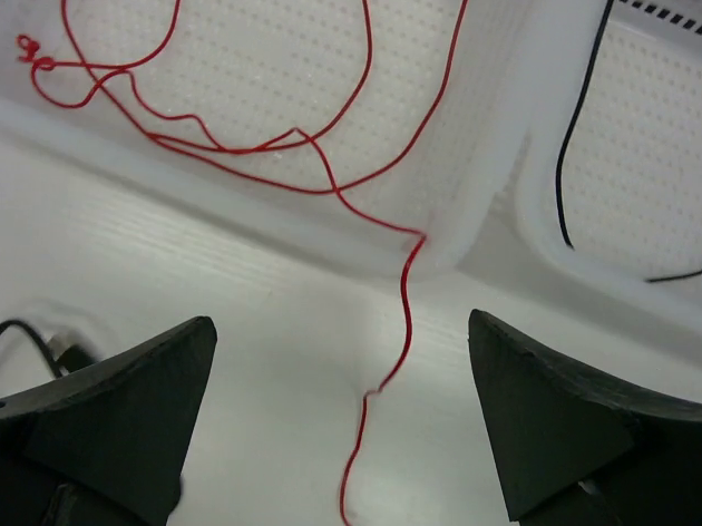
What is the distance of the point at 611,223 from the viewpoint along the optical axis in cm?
32.9

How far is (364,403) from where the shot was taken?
304 mm

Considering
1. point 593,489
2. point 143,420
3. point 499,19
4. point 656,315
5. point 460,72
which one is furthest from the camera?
point 656,315

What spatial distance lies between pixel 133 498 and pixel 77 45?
32.6 cm

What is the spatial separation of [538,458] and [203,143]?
0.288 metres

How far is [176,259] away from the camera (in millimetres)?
303

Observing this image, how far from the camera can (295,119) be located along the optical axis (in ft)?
1.034

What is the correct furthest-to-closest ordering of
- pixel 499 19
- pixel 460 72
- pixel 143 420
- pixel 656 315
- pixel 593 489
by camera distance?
pixel 656 315, pixel 460 72, pixel 499 19, pixel 143 420, pixel 593 489

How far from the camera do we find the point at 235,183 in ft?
1.014

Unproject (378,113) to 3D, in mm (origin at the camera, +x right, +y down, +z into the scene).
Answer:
(20, -109, 320)

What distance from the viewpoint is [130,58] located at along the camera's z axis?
309 mm

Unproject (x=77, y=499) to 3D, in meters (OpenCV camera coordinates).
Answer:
(-0.048, 0.041, 0.076)

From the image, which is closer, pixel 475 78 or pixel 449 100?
pixel 475 78

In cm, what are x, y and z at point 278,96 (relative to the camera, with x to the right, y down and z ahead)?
(-5.2, -11.9, 31.6)

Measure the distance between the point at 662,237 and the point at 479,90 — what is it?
194 millimetres

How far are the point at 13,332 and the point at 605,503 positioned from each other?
13.55 inches

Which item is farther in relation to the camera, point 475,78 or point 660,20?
point 660,20

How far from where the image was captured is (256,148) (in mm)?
311

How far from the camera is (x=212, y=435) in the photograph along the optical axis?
29.4cm

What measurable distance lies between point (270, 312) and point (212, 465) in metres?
0.108

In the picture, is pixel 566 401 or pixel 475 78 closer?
pixel 566 401

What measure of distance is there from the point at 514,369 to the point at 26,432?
0.097m

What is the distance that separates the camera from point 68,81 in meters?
0.304
